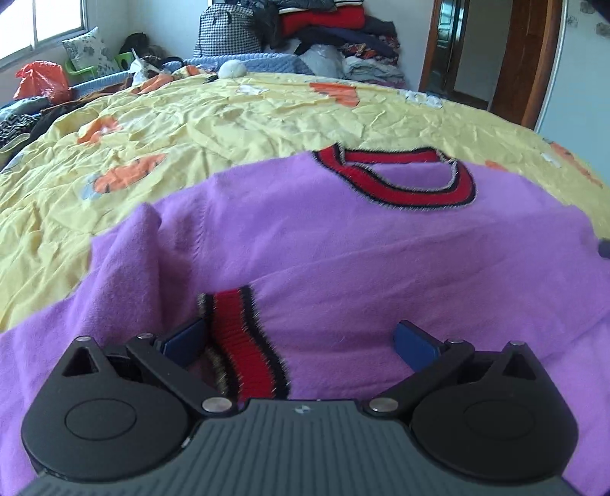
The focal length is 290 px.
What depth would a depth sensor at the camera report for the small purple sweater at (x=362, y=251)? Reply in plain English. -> About 18 cm.
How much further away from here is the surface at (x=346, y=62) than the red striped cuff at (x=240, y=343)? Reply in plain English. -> 134 cm farther.
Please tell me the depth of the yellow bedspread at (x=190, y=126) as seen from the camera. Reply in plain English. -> The yellow bedspread at (x=190, y=126) sits about 30 cm away.
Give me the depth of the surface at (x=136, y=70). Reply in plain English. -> I'd say 51 cm.
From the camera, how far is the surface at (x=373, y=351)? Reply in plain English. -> It's about 13 cm away.
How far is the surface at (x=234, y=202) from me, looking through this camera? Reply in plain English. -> Somewhere near 20 cm.
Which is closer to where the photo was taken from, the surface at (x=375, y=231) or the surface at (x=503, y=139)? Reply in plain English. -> The surface at (x=375, y=231), I think.
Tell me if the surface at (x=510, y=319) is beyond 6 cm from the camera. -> Yes.
